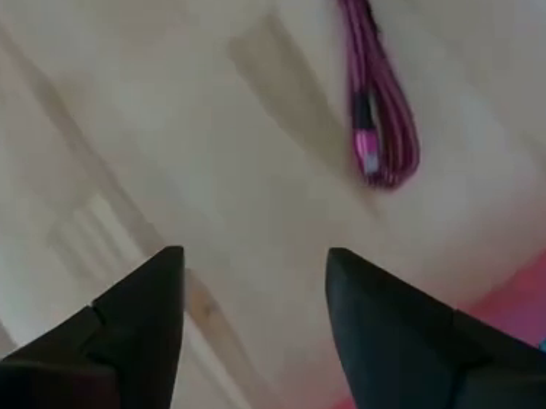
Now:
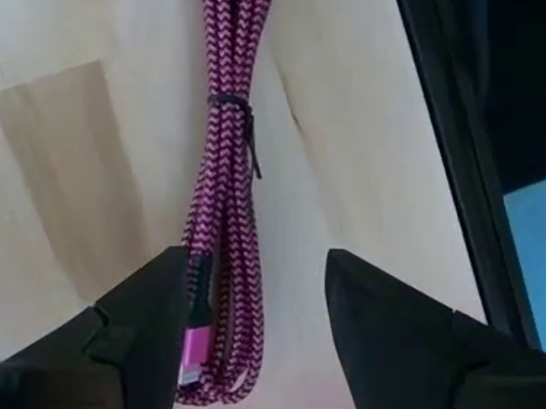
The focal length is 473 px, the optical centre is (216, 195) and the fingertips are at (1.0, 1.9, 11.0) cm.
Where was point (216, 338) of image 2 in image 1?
[384, 140]
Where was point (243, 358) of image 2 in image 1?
[408, 154]
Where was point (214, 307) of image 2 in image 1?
[377, 120]
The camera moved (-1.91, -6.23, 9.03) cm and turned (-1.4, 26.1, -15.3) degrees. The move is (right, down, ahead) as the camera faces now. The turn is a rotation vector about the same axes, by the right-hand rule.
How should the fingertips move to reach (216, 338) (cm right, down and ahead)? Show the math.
Same point in image 1: (384, 140)
Lens distortion: small
Corrected for the turn = (384, 140) rotated by (1.4, -26.1, 15.3) degrees = (174, 147)
Shift in y = 147 − 338 = -191 px
Pixels from centre = 147 − 195 = -48 px
Depth = (focal length × move down − pixels from centre × move ahead) ÷ shift = (473 × (-6.23) − (-48) × 9.03) ÷ (-191) = (-2946.79 − (-433.44)) ÷ (-191) = -2513.35 ÷ (-191) = 13.2 cm
Right of the camera = (x − centre x) × depth ÷ focal length = (216 − 216) × 13.2 ÷ 473 = 0.0 cm
Down from the camera = (y − centre y) × depth ÷ focal length = (338 − 195) × 13.2 ÷ 473 = 4.0 cm
Offset = (right, down, depth) − fingertips = (0.0, 4.0, 13.2) − (1.0, 1.9, 11.0) = (-1.0, 2.1, 2.2) cm
Between the fingers? no
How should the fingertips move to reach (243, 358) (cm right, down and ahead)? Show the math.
Same point in image 1: (408, 154)
Lens distortion: small
Corrected for the turn = (408, 154) rotated by (1.4, -26.1, 15.3) degrees = (190, 166)
Shift in y = 166 − 358 = -192 px
Pixels from centre = 166 − 195 = -29 px
Depth = (focal length × move down − pixels from centre × move ahead) ÷ shift = (473 × (-6.23) − (-29) × 9.03) ÷ (-192) = (-2946.79 − (-261.87)) ÷ (-192) = -2684.92 ÷ (-192) = 14.0 cm
Right of the camera = (x − centre x) × depth ÷ focal length = (243 − 216) × 14.0 ÷ 473 = 0.8 cm
Down from the camera = (y − centre y) × depth ÷ focal length = (358 − 195) × 14.0 ÷ 473 = 4.8 cm
Offset = (right, down, depth) − fingertips = (0.8, 4.8, 14.0) − (1.0, 1.9, 11.0) = (-0.2, 2.9, 3.0) cm
Between the fingers? no
